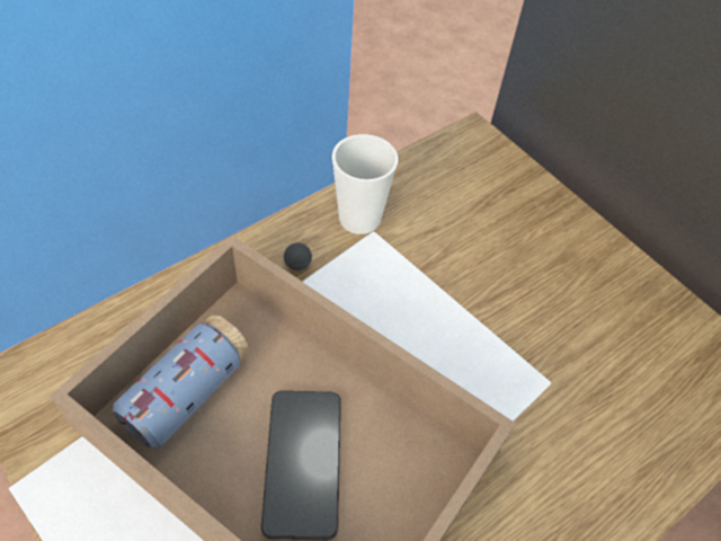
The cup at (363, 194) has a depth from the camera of 0.84 meters.
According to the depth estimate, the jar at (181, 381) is 0.71 meters from the camera.
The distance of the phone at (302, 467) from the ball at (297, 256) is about 0.26 meters.
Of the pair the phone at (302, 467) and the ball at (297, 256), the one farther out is the ball.
